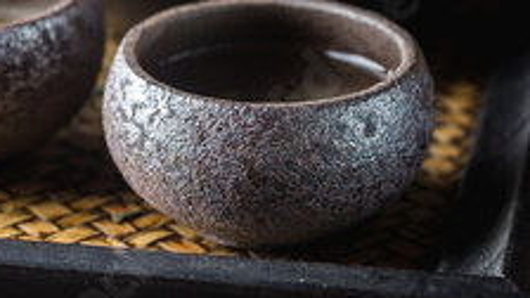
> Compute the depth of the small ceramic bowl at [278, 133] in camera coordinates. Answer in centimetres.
52.3 cm
